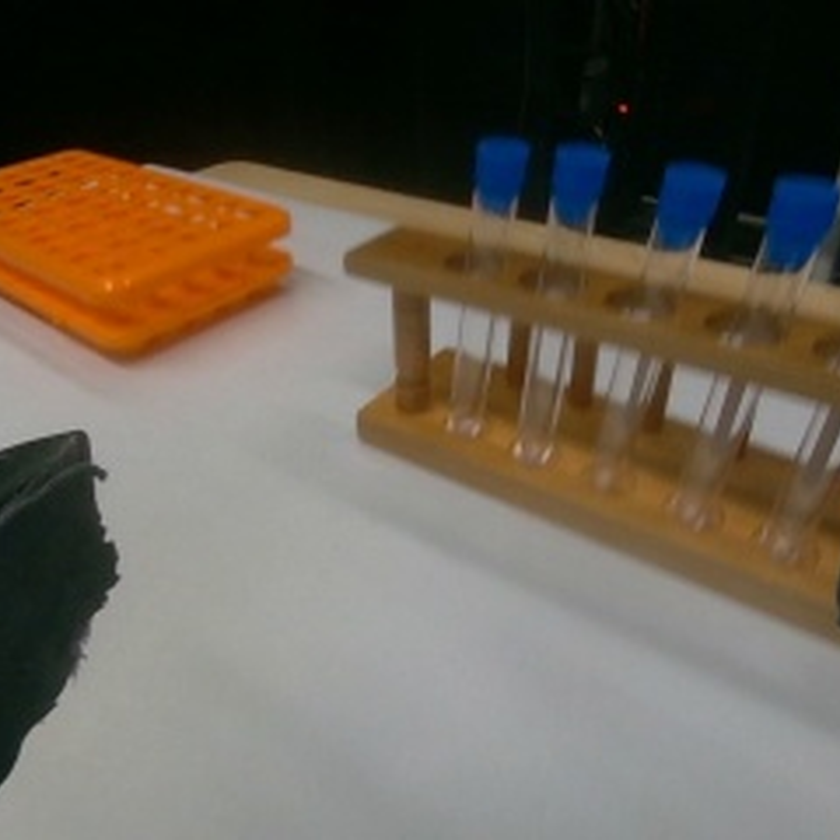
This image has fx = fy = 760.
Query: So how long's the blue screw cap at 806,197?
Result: about 2.2 cm
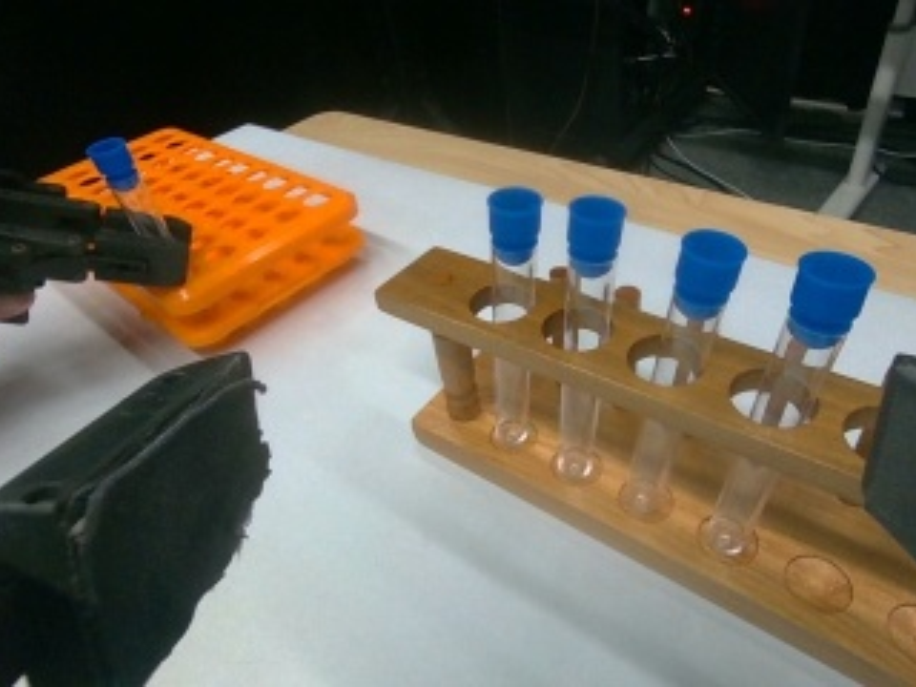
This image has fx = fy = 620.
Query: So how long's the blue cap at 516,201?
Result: about 2.2 cm
